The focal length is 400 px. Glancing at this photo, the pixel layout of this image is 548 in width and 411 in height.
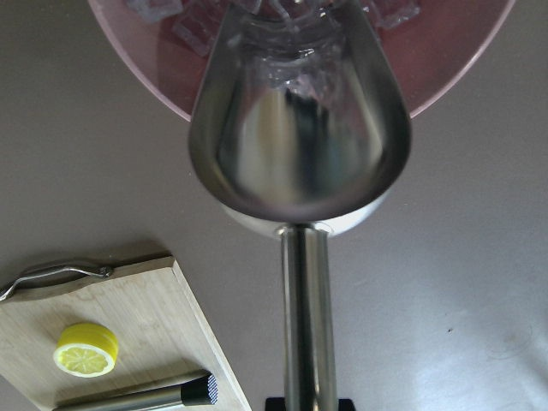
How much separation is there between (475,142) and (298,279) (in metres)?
0.279

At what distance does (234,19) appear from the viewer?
0.165 metres

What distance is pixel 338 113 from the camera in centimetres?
14.2

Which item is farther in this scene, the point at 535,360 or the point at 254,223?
the point at 535,360

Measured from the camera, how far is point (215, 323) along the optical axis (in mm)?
438

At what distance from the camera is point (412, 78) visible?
0.229 m

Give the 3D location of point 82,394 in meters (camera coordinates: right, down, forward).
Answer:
(-0.227, 0.224, 0.465)

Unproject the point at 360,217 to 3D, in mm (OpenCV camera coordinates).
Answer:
(30, 5, 137)

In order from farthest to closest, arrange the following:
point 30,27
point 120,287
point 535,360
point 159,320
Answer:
point 535,360 > point 159,320 > point 120,287 > point 30,27

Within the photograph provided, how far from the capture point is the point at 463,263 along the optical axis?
41.5cm

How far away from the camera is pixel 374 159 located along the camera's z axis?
0.138m

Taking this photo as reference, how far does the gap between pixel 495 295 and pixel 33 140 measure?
0.483 metres

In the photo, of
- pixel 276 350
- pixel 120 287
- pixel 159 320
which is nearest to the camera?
pixel 120 287

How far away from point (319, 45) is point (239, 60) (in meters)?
0.032

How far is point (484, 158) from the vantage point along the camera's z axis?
0.344 metres

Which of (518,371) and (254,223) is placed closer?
(254,223)

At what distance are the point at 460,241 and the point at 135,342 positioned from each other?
352mm

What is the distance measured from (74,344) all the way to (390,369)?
37.8cm

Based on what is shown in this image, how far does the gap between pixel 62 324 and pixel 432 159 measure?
0.388m

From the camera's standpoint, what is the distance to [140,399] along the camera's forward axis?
1.488 feet

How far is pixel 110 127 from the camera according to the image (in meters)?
0.303

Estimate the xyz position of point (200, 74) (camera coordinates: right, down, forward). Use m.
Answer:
(-0.044, -0.077, 0.234)

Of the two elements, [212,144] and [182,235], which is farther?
[182,235]
